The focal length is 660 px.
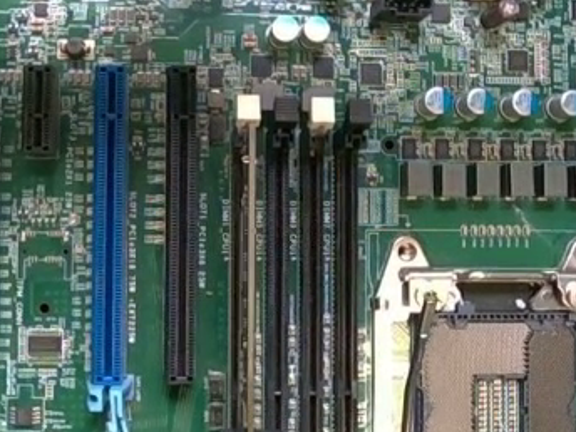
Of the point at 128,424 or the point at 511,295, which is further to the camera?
the point at 511,295

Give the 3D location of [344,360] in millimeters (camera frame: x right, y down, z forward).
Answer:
(16, 43, 200)

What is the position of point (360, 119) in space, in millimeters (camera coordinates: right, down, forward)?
(20, -27, 185)

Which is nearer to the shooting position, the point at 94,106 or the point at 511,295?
the point at 94,106

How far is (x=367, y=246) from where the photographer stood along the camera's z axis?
204mm

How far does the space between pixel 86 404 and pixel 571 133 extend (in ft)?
0.557

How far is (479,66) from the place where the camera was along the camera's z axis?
21.2 centimetres

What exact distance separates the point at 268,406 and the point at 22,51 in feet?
0.420

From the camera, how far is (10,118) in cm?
18.6

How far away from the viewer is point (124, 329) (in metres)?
0.189

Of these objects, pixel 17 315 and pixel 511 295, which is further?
pixel 511 295

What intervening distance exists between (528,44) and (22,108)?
0.512 feet

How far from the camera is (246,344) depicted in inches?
7.54

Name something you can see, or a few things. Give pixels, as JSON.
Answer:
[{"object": "ram", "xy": [250, 262]}]

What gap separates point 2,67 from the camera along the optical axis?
18.6 cm

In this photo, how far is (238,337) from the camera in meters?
0.195

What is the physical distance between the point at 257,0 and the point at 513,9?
7.5 cm

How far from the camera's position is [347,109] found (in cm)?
18.7
